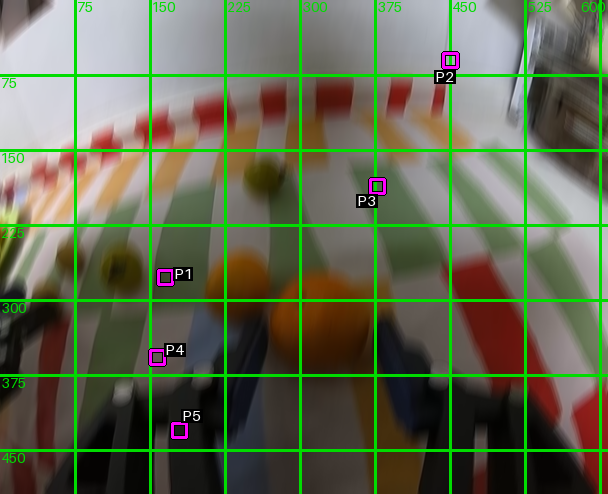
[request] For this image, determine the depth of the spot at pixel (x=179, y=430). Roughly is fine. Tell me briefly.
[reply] Around 5 cm.
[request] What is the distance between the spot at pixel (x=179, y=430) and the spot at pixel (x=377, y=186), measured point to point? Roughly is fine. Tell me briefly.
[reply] ~20 cm
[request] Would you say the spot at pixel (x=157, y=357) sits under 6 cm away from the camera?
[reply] no
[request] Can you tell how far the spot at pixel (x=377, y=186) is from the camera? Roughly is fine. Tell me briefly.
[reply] Looks like 20 cm.
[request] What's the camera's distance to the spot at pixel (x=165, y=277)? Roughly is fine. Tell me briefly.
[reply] It's about 16 cm away.
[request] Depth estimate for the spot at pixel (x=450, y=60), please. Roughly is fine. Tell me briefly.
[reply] It's about 27 cm away.
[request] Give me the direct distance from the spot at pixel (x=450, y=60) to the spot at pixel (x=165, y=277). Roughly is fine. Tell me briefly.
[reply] Straight line: 40 cm.
